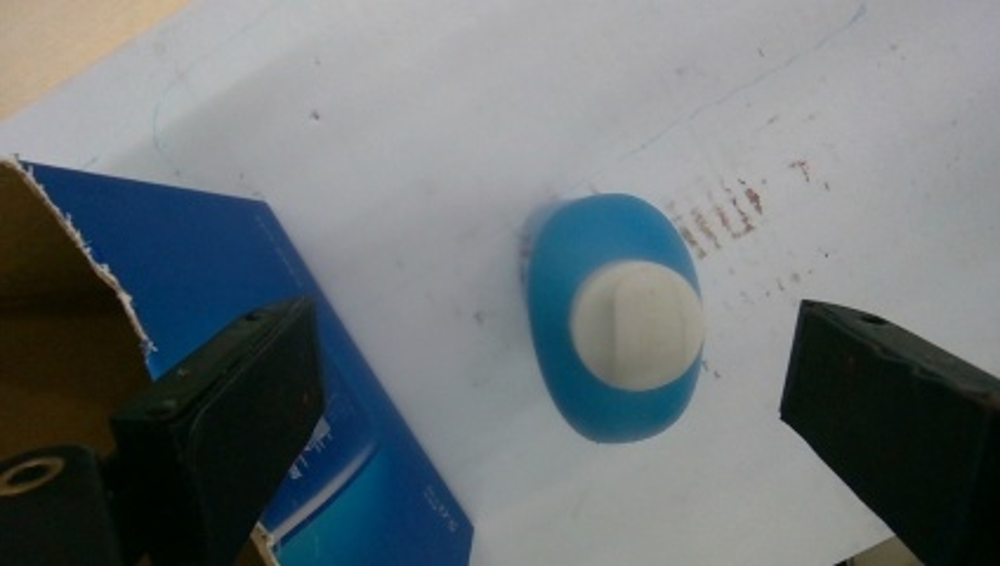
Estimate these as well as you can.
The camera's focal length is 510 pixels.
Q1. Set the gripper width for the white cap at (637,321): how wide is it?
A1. Around 3.2 cm, I'd say.

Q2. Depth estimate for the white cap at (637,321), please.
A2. It's 11.8 cm away.

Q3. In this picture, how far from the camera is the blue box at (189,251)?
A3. The camera is 20.8 cm from the blue box at (189,251).

